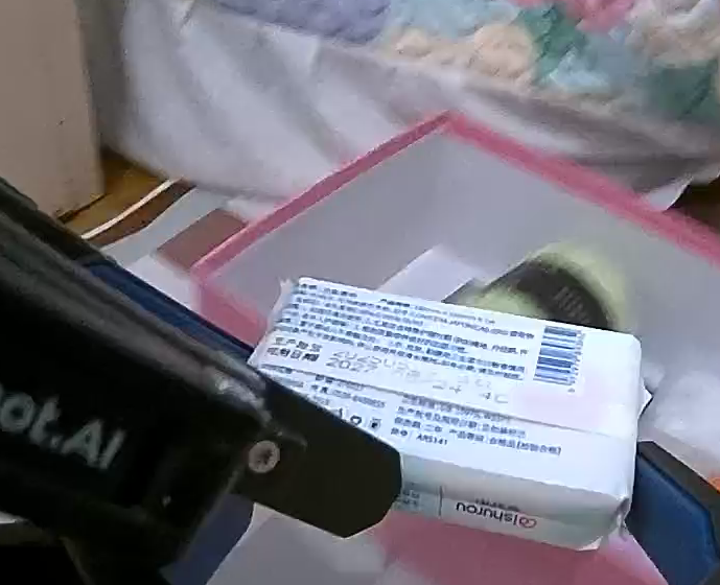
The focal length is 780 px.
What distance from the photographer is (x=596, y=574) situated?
261mm

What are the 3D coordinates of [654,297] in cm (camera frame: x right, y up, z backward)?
(16.8, -0.3, -42.4)

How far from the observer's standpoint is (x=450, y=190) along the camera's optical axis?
19.34 inches

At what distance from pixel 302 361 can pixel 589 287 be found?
0.273m

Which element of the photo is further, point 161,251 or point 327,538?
point 161,251

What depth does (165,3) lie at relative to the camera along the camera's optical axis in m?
0.517

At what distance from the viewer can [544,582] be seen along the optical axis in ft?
0.941

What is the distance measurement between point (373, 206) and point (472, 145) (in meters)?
0.071

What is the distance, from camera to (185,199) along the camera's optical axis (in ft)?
1.852

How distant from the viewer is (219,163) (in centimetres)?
55.5

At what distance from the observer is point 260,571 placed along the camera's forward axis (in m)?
0.356

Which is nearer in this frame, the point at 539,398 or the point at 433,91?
the point at 539,398

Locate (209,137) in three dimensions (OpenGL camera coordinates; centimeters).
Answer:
(-11.0, 11.1, -54.9)

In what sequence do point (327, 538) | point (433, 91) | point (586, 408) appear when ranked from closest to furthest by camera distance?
point (586, 408) → point (327, 538) → point (433, 91)

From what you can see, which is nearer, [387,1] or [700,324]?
[700,324]

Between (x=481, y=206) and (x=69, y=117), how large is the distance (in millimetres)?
287

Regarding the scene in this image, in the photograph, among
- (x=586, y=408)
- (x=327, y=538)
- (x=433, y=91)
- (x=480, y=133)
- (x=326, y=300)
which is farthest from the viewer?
(x=433, y=91)

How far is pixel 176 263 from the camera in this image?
510 mm

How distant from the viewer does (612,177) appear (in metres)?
0.507

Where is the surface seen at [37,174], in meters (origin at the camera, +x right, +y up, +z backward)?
(-0.225, 0.080, -0.503)

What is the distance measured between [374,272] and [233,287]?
0.130 meters

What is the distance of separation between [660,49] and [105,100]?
15.95 inches

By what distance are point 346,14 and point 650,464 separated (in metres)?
0.436
